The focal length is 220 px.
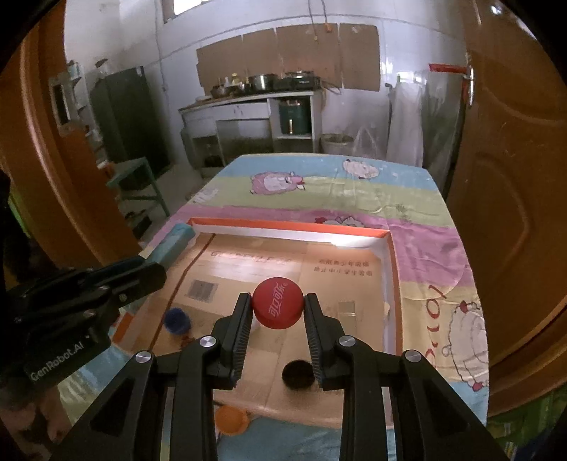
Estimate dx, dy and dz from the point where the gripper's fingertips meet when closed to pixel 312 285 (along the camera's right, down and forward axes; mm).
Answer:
(36, 12, 119)

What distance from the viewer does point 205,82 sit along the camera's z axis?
1.777 metres

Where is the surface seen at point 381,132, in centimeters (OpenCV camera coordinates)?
(90.4, -98.2, 161.9)

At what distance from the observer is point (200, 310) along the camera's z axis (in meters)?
0.236

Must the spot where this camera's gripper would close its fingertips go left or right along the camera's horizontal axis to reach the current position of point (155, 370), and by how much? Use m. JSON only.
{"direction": "left", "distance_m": 0.047}

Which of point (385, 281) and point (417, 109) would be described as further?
point (417, 109)

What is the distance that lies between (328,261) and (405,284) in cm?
10.5

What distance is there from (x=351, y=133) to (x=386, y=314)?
1951 mm

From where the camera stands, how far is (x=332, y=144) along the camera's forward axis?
158.9 cm

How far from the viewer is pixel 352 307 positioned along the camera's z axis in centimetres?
20.2

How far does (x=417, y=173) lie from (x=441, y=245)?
0.267m

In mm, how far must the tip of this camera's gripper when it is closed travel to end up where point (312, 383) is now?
97

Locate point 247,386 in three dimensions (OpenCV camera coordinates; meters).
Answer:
(-0.030, 0.136, 0.174)

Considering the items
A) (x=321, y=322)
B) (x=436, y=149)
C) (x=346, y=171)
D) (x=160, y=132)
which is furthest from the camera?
(x=160, y=132)

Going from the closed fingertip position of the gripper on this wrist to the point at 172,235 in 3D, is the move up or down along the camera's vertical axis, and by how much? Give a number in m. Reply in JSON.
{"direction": "up", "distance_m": 0.042}

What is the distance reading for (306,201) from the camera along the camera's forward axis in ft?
1.257

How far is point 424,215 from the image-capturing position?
326mm

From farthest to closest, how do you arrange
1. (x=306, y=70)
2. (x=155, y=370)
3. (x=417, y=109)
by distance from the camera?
(x=306, y=70), (x=417, y=109), (x=155, y=370)

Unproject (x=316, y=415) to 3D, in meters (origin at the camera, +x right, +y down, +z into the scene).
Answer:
(0.033, 0.151, 0.147)

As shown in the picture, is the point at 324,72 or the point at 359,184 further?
the point at 324,72

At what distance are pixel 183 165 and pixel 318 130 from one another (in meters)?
1.785

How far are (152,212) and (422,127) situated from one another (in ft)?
7.067

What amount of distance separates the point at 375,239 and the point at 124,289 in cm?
27.4

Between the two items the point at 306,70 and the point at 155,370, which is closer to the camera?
the point at 155,370

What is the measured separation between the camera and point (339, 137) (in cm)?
175.0

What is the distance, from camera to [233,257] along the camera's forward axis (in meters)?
0.297

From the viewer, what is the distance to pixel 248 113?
4.809ft
